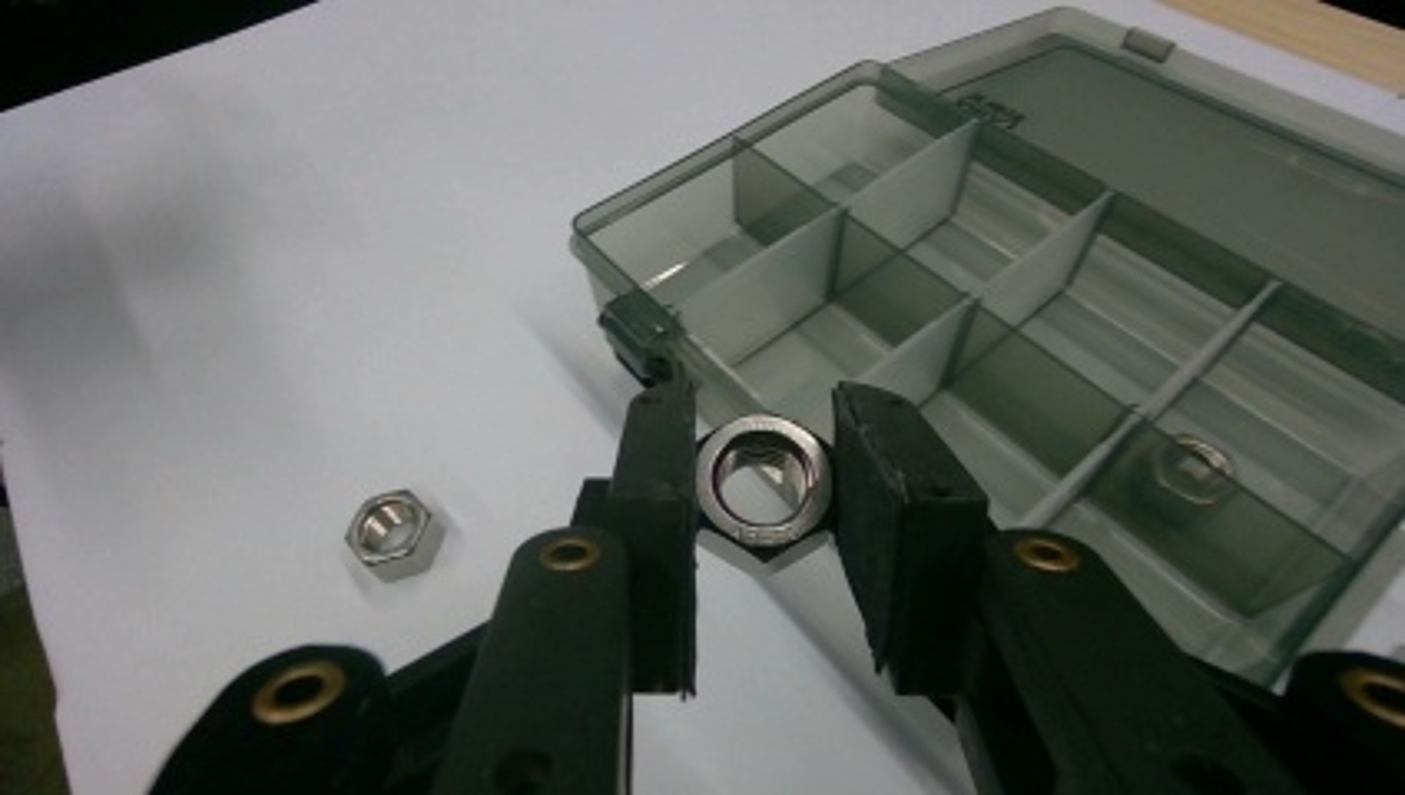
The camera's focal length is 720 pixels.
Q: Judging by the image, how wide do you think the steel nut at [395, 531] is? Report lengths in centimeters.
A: 2.4 cm
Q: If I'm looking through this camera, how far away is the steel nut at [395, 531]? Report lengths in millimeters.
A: 196 mm
